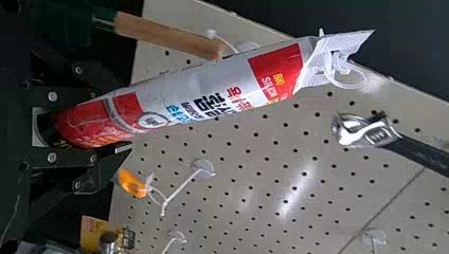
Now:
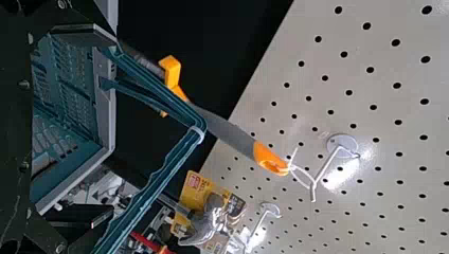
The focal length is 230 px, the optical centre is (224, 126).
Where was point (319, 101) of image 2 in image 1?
[173, 138]
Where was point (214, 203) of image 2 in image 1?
[107, 240]
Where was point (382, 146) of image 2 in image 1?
[226, 163]
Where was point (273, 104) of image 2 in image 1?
[146, 146]
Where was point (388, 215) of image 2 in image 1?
[254, 215]
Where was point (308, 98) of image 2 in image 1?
[167, 138]
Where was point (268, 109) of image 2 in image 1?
[142, 151]
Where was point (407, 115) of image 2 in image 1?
[230, 139]
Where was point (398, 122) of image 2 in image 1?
[229, 144]
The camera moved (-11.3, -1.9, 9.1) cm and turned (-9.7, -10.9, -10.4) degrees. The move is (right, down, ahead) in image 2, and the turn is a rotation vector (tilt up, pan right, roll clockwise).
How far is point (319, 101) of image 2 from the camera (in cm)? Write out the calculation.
Match in image 1: (173, 138)
Lens distortion: small
With the camera's turn undone = (173, 138) rotated by (9.7, 10.9, 10.4) degrees = (219, 94)
Parallax in x = 219 - 319 = -100 px
Pixels from centre = 219 - 224 = -5 px
Depth = (focal length * move right - pixels from centre * move ahead) / parallax = (230 * (-11.3) - (-5) * 9.1) / (-100) = (-2599 - (-45.5)) / (-100) = -2553.5 / (-100) = 25.5 cm
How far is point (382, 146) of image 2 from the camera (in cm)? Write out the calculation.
Match in image 1: (226, 163)
Lens distortion: small
With the camera's turn undone = (226, 163) rotated by (9.7, 10.9, 10.4) degrees = (267, 128)
Parallax in x = 267 - 382 = -115 px
Pixels from centre = 267 - 224 = 43 px
Depth = (focal length * move right - pixels from centre * move ahead) / parallax = (230 * (-11.3) - 43 * 9.1) / (-115) = (-2599 - 391.3) / (-115) = -2990.3 / (-115) = 26.0 cm
